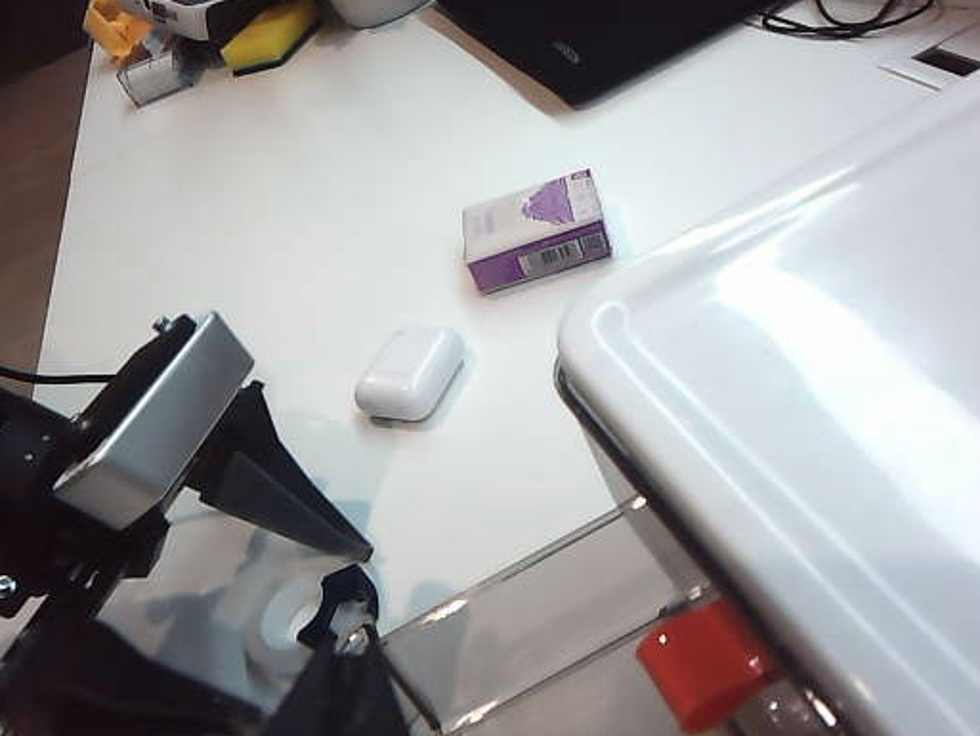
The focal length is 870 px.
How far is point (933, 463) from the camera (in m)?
0.125
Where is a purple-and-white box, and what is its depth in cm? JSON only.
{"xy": [530, 234], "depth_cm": 45.1}
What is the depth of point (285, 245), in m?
0.614
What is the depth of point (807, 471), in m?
0.131
